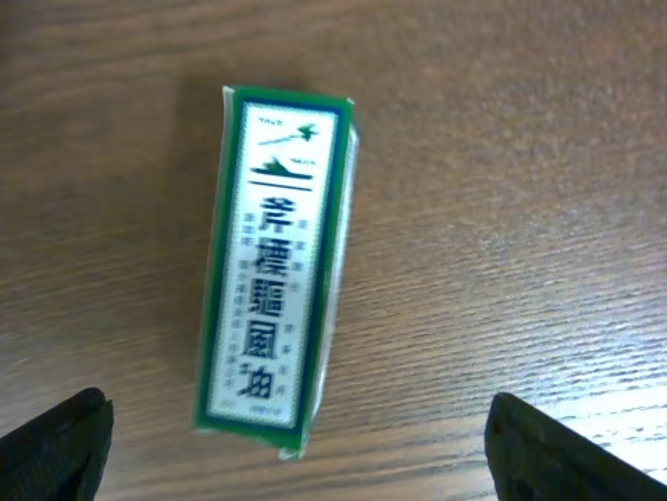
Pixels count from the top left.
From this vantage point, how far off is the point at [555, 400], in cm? It's roughly 15.0 cm from the lens.
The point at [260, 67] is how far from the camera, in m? 0.143 m.
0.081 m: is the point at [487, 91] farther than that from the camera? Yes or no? yes
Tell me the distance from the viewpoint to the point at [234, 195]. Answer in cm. 11.8 cm, roughly.
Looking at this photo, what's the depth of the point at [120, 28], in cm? Depth: 14.1 cm.
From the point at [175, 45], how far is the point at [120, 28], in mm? Estimated: 19 mm.
